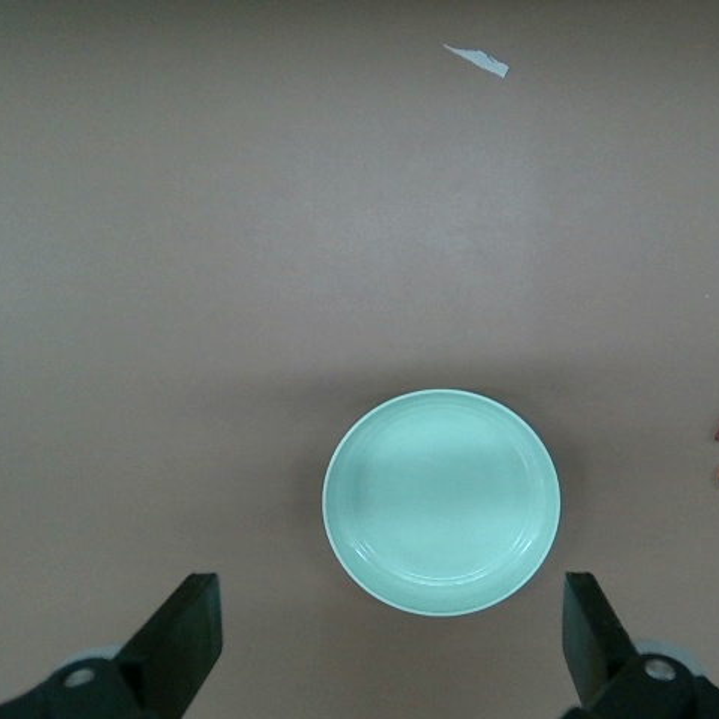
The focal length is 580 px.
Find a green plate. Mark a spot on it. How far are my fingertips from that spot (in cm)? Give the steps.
Where the fingertips would meet: at (393, 585), depth ~ 16.4 cm
Green plate: at (441, 495), depth ~ 50.0 cm
Forward = object depth - fingertip depth = 50.0 - 16.4 = 33.6 cm
Right of the fingertips ~ 2.0 cm
Down from the fingertips ~ 4.9 cm
Distance = sqrt(forward**2 + right**2 + down**2) = sqrt(33.6**2 + 2.0**2 + 4.9**2) = 34.0 cm
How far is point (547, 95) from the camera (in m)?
0.46
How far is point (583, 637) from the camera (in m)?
0.13
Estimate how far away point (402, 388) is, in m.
0.49
